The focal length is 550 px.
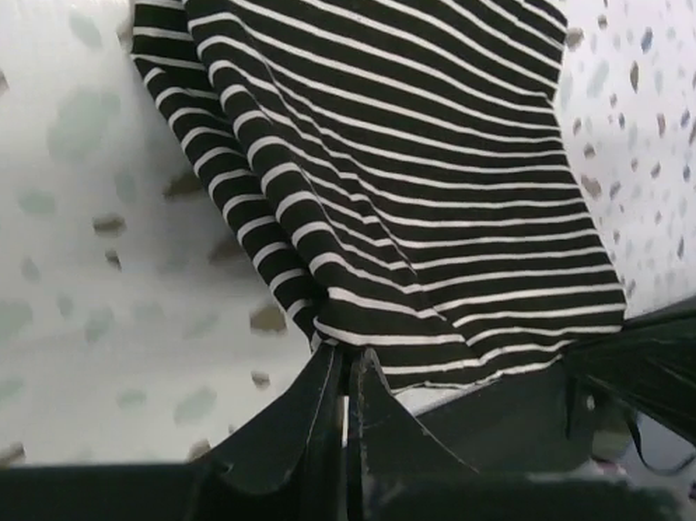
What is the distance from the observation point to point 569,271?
242 millimetres

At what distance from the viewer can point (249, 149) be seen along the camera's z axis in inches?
6.42

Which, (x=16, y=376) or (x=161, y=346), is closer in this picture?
(x=16, y=376)

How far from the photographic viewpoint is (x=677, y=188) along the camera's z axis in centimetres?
45.1

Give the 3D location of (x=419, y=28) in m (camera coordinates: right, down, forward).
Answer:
(0.031, -0.099, 0.231)

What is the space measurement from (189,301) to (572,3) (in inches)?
10.58

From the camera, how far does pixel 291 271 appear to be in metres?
0.159

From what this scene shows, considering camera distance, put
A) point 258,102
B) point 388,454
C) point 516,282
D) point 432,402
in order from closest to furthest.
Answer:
point 388,454
point 258,102
point 516,282
point 432,402

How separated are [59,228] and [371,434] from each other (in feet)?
0.475

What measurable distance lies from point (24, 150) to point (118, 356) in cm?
7.9

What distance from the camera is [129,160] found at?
7.53 inches

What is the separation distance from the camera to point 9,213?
17.4 centimetres

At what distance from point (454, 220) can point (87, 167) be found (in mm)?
146

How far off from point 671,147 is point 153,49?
408 millimetres

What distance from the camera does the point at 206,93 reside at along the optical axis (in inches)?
7.33

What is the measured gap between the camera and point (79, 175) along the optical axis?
0.183m

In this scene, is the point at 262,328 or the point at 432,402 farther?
the point at 432,402

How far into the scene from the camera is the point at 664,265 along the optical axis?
0.477 meters

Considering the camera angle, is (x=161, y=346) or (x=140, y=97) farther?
(x=161, y=346)

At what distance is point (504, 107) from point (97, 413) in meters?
0.229

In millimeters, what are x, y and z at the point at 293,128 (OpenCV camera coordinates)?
(-19, -46, 190)

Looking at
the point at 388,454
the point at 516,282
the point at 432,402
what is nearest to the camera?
the point at 388,454

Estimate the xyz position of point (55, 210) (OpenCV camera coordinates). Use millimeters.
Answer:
(-95, -16, 182)
